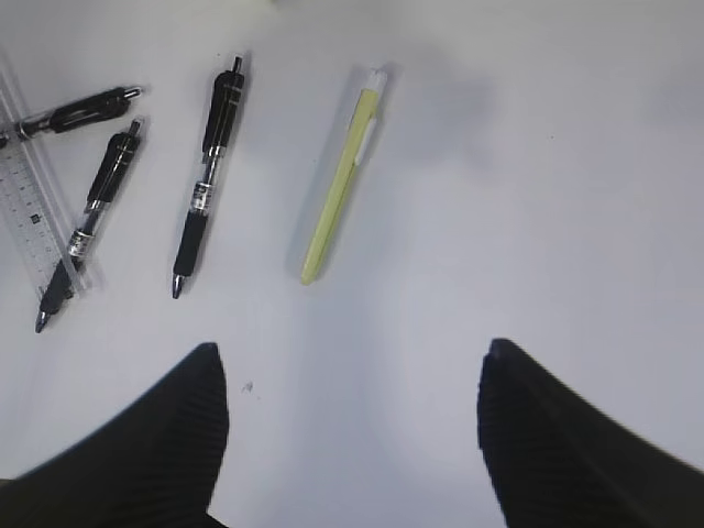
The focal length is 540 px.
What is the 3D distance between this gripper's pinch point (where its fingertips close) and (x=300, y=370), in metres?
0.218

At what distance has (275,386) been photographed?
33.3 centimetres

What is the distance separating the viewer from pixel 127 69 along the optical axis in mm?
328

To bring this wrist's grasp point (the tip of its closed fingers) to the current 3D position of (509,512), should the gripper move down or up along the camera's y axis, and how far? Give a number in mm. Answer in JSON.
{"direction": "down", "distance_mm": 25}

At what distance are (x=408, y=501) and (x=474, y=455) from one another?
0.049 m

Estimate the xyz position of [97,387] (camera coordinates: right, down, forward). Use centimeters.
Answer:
(-16.5, 9.3, 35.0)

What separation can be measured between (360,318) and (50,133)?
0.224 m

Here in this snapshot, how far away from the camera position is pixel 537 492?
8.8 centimetres

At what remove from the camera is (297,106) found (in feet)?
1.034

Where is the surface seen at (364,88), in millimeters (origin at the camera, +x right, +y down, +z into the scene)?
(6, -88, 307)

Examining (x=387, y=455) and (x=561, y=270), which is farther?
(x=387, y=455)

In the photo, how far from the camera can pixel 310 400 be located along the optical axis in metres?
0.331

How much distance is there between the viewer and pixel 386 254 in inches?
12.42

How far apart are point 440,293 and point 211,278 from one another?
0.139m

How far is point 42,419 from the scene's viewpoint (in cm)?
35.8

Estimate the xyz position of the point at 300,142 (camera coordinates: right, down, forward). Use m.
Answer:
(-0.031, -0.059, 0.317)

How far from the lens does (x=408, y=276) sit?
315mm

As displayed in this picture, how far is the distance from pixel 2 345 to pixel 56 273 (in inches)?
2.77

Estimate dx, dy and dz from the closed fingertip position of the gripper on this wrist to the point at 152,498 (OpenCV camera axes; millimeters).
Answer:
(-28, 11, -43)

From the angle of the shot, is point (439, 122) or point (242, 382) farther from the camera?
point (242, 382)

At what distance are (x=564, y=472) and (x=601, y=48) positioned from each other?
0.891 feet

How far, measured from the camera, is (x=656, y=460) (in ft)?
0.240

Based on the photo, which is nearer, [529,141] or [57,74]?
[529,141]

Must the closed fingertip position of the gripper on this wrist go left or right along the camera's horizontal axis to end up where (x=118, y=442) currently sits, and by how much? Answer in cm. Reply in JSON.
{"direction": "left", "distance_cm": 3.3}

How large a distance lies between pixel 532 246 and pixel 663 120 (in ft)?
0.308
